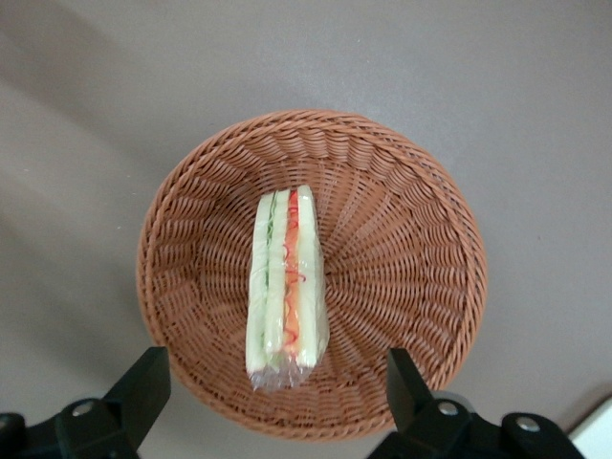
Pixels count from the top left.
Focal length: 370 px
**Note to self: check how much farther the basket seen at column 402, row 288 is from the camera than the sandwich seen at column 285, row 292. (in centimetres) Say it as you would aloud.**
eight centimetres

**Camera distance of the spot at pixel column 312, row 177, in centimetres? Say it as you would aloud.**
thirty-three centimetres

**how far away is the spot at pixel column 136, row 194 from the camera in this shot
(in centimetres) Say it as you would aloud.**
thirty-six centimetres

